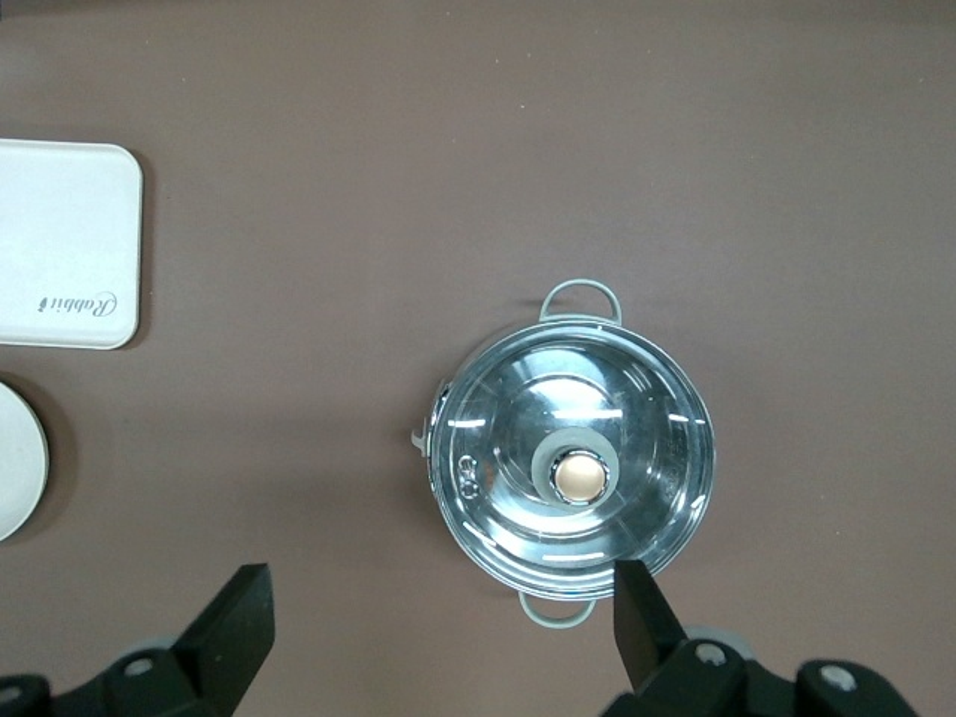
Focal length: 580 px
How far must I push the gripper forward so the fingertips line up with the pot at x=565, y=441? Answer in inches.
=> 11.3 in.
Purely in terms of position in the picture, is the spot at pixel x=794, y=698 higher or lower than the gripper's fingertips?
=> Lower.
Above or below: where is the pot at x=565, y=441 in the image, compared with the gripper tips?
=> Above.
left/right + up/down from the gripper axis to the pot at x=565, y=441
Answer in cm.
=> Right 7.9 cm, down 3.7 cm.
